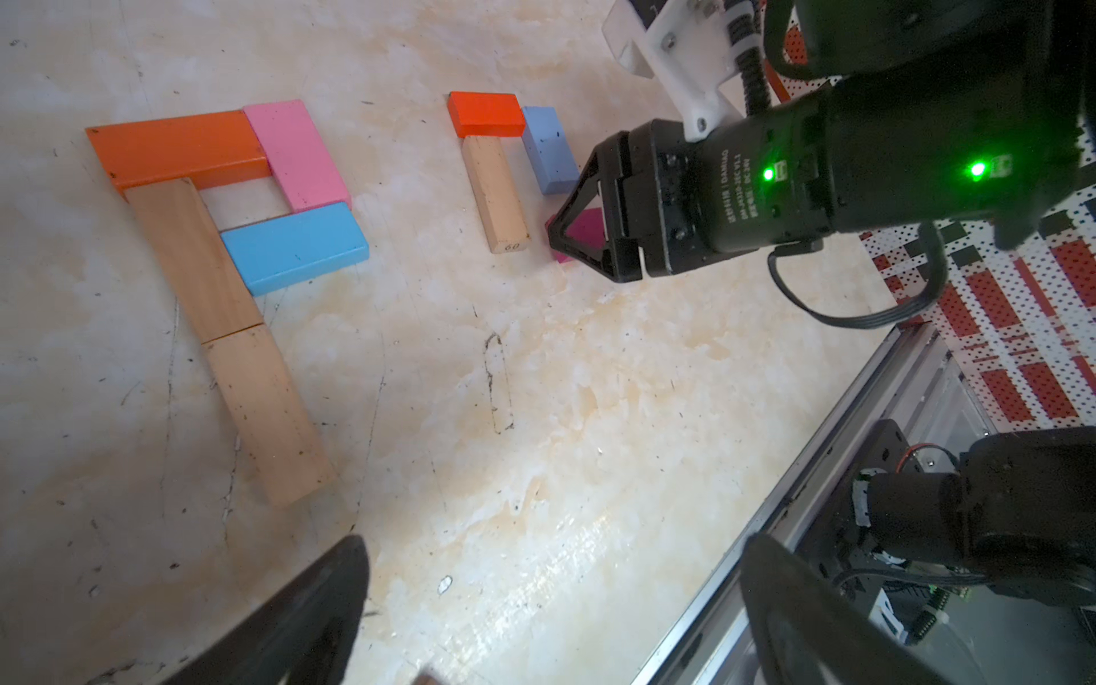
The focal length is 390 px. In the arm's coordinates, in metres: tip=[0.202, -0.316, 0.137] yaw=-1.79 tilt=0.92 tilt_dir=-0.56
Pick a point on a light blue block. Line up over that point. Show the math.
Light blue block: at (293, 246)
Where the gripper would land: (456, 529)
Gap right in the image ≈ -0.096 m
Gap up in the image ≈ 0.123 m
Image right, in the arm's axes = (cos(yaw), sin(yaw)) = (cos(-1.79), sin(-1.79)) = (-0.217, -0.976)
Image up, in the arm's axes = (-sin(yaw), cos(yaw)) = (0.976, -0.217)
Move = gap right × image right + gap up × image up = -0.096 × (-0.217, -0.976) + 0.123 × (0.976, -0.217) = (0.141, 0.067) m
New position = tip + move = (0.202, -0.316) + (0.141, 0.067) = (0.343, -0.249) m
Distance to move = √(0.141² + 0.067²) = 0.156 m
Lined up already (within 0.02 m)? 0.156 ≥ 0.02, so no
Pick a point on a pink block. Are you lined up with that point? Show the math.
Pink block: at (297, 154)
Where the gripper would land: (456, 529)
Gap right in the image ≈ -0.104 m
Gap up in the image ≈ 0.173 m
Image right, in the arm's axes = (cos(yaw), sin(yaw)) = (cos(-1.79), sin(-1.79)) = (-0.217, -0.976)
Image up, in the arm's axes = (-sin(yaw), cos(yaw)) = (0.976, -0.217)
Move = gap right × image right + gap up × image up = -0.104 × (-0.217, -0.976) + 0.173 × (0.976, -0.217) = (0.191, 0.064) m
New position = tip + move = (0.202, -0.316) + (0.191, 0.064) = (0.393, -0.252) m
Distance to move = √(0.191² + 0.064²) = 0.201 m
Lined up (within 0.02 m)? 0.201 ≥ 0.02, so no
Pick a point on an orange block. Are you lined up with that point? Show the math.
Orange block: at (178, 149)
Where the gripper would land: (456, 529)
Gap right in the image ≈ -0.150 m
Gap up in the image ≈ 0.158 m
Image right, in the arm's axes = (cos(yaw), sin(yaw)) = (cos(-1.79), sin(-1.79)) = (-0.217, -0.976)
Image up, in the arm's axes = (-sin(yaw), cos(yaw)) = (0.976, -0.217)
Move = gap right × image right + gap up × image up = -0.150 × (-0.217, -0.976) + 0.158 × (0.976, -0.217) = (0.187, 0.112) m
New position = tip + move = (0.202, -0.316) + (0.187, 0.112) = (0.389, -0.204) m
Distance to move = √(0.187² + 0.112²) = 0.218 m
Lined up (within 0.02 m)? 0.218 ≥ 0.02, so no
